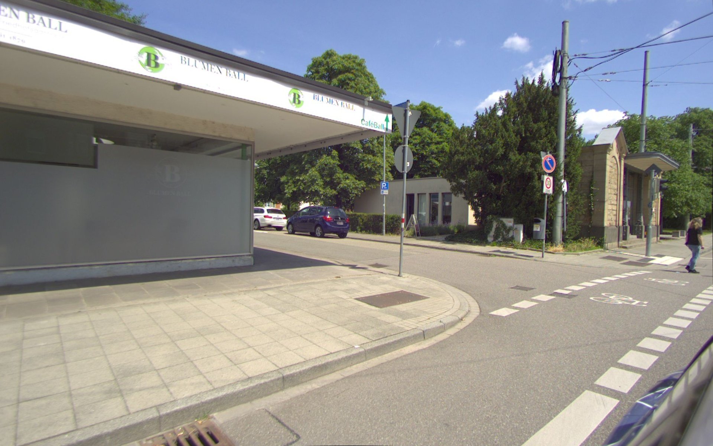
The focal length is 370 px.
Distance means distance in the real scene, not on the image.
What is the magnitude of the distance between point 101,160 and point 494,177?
1493 centimetres

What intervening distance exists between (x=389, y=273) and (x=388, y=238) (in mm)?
9587

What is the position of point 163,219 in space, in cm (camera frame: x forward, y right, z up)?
(722, -368, -2)

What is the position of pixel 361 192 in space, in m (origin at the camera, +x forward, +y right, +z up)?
(29.18, 0.79, 1.98)

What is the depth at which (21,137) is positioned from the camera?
578 cm

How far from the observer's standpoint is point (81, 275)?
20.8ft

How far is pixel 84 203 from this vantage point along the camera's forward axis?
644 cm

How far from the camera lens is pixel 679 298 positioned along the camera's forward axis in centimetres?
652

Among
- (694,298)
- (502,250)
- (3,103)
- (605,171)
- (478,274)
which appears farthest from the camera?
(605,171)

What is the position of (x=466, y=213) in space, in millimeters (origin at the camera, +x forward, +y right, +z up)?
(22172, 6906, 307)

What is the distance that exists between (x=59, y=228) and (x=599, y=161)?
18.8 meters

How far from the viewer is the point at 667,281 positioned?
27.2ft

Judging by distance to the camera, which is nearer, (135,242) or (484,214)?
(135,242)

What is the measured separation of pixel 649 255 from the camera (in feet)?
47.5

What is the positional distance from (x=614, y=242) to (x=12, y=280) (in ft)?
67.0

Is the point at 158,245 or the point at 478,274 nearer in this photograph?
the point at 158,245

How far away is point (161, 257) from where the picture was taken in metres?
7.18

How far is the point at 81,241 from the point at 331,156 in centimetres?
2085

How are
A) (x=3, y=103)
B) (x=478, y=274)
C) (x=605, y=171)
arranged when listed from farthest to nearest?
(x=605, y=171) > (x=478, y=274) > (x=3, y=103)

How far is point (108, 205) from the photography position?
6.61m

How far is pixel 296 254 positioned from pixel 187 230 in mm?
3611

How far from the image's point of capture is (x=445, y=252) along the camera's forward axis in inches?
511

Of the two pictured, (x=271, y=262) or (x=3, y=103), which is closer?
(x=3, y=103)
